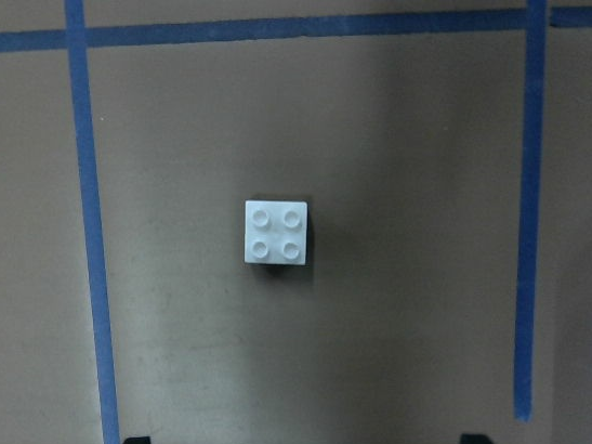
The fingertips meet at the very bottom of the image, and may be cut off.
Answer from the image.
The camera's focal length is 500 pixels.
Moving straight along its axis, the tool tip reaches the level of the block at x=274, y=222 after 124mm.
